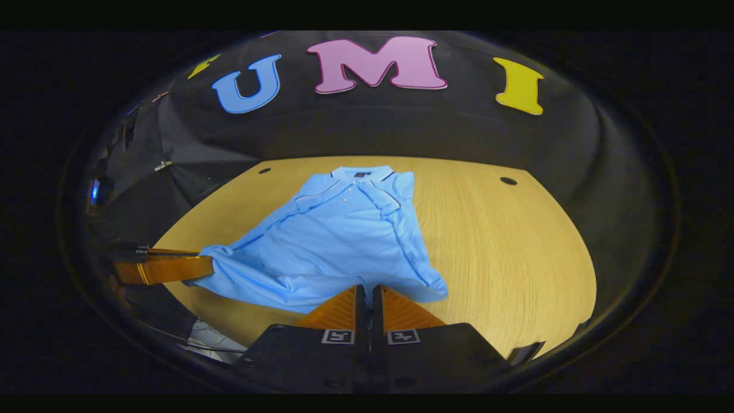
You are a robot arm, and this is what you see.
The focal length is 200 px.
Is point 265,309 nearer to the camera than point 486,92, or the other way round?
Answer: point 265,309
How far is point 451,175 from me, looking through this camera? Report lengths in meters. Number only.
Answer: 0.518
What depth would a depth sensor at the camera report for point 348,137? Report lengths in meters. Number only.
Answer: 0.634
